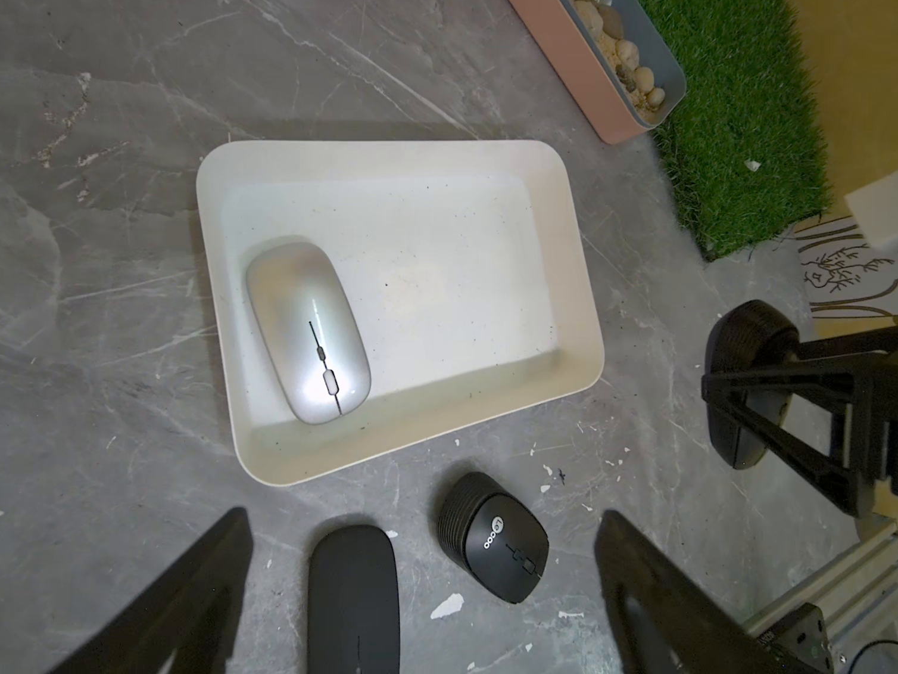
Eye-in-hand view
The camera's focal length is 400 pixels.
If the robot must leave behind whichever item appears nearer the top of the photo, which of the silver mouse at x=305, y=329 or the flat blk mouse at x=353, y=598 does it take?
a: the flat blk mouse b: the silver mouse
Answer: a
Coming at the silver mouse at x=305, y=329 from the side nearest the gripper: is that from the left or right in the image?
a: left b: right
Answer: b
Which way should the camera turn, left or right, for the silver mouse at x=305, y=329 to leave the frame before whatever is at the centre of the current view does?
a: right b: left
Answer: a
